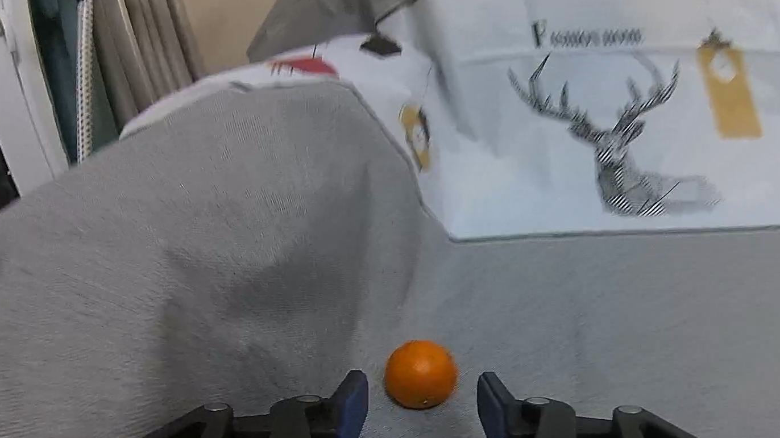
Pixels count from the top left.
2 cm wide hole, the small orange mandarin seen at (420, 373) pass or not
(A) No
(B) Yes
A
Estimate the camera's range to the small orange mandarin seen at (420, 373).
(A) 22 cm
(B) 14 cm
A
